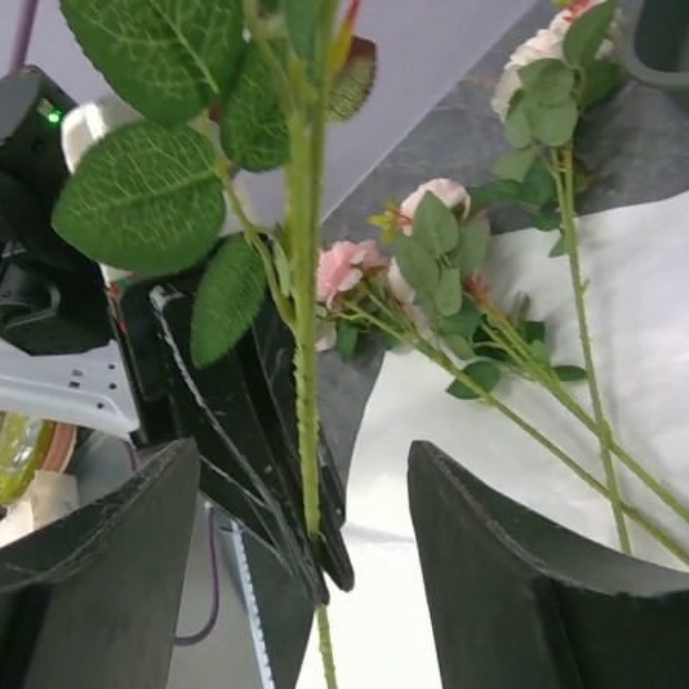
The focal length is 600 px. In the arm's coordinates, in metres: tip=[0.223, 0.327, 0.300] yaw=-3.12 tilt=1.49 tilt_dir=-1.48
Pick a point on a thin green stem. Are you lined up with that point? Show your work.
Thin green stem: pixel (562, 162)
Going straight down, the gripper lands at: (652, 626)
Offset right in the picture ~ 0.044 m, ignoring height (the point only appears left of the landing spot because of the viewpoint)
Offset up in the picture ~ 0.324 m
Picture right, in the arm's axes = (cos(yaw), sin(yaw)) = (cos(-3.12), sin(-3.12)) = (-1.000, -0.022)
Picture up, in the arm's axes = (-sin(yaw), cos(yaw)) = (0.022, -1.000)
Move = offset right * picture right + offset up * picture up = 0.044 * (-1.000, -0.022) + 0.324 * (0.022, -1.000) = (-0.037, -0.325) m
Goal = tip + move = (0.223, 0.327) + (-0.037, -0.325) = (0.186, 0.002) m
Length of the move = sqrt((-0.037)**2 + (-0.325)**2) = 0.327 m
Lined up (within 0.02 m)? 0.327 >= 0.02, so no
